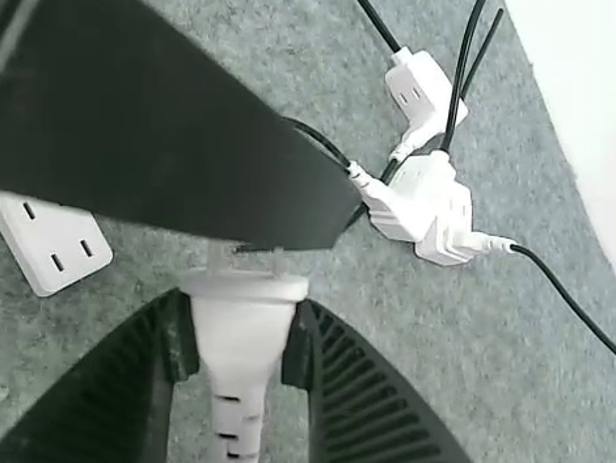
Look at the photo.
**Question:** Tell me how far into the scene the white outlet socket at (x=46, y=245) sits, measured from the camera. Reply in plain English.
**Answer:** The white outlet socket at (x=46, y=245) has a depth from the camera of 227 mm.

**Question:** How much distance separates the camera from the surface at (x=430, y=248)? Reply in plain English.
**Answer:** The surface at (x=430, y=248) is at a depth of 356 mm.

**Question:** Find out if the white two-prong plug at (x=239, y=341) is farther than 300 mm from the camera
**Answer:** no

